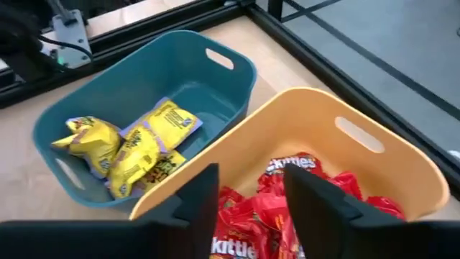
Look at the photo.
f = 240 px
> how to center the jaws on the teal bin at (169, 69)? left or right, up or down, how much
(Unit: cm) Round it. Answer in JSON. Count right and up as positive.
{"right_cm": -9, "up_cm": 2}
> With 6 cm more along my pointing direction, would I still be short of the orange bin at (305, 121)? Answer in JSON.
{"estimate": true}
> How far is the teal bin at (169, 69) in front of your fingers, counting only the gripper's forward direction, in cm? Round it. Answer in JSON.
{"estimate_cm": 22}
> Is the shiny yellow candy packet at (93, 143) leftwards compared to the claw? Answer in JSON.
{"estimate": true}
